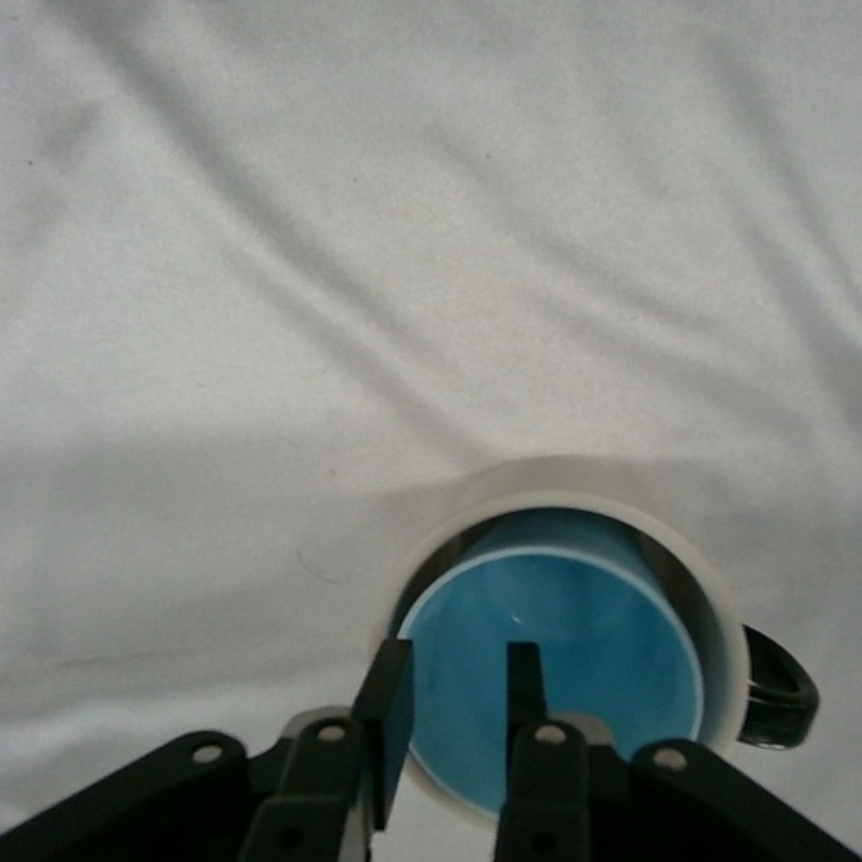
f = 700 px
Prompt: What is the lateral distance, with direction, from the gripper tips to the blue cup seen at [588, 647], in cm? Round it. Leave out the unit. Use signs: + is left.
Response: -4

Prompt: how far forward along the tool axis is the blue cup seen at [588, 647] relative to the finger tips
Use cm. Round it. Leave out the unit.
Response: 7

